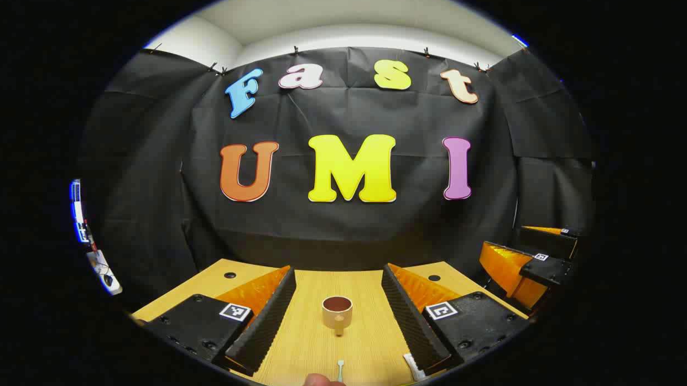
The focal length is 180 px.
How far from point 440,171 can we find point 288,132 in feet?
2.104

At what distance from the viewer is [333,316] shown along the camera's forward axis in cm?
28.9

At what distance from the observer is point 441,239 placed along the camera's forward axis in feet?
2.155

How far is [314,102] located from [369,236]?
66.9cm

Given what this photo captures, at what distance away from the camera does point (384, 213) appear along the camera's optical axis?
0.653 metres

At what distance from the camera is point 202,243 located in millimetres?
622

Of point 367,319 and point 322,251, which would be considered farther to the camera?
point 322,251

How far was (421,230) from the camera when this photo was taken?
65.3cm

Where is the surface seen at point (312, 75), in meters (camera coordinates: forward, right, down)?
(0.664, -0.144, -0.641)

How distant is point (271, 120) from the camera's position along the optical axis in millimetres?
669

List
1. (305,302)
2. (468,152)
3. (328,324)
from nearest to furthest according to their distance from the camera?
1. (328,324)
2. (305,302)
3. (468,152)

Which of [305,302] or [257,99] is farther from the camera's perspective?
[257,99]

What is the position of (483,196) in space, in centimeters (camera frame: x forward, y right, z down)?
(61.9, 63.1, 1.1)

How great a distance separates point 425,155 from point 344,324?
0.695 m

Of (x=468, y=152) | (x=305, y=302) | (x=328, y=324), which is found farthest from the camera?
(x=468, y=152)

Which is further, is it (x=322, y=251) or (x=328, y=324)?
(x=322, y=251)

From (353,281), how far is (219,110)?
1.089 metres

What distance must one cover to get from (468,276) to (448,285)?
0.330 metres

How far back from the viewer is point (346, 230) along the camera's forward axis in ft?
2.128

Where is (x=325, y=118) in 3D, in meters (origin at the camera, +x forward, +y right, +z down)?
(0.658, -0.072, -0.345)

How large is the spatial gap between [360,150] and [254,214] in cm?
50.6

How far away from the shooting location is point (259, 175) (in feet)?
2.145

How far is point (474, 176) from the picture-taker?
615 millimetres
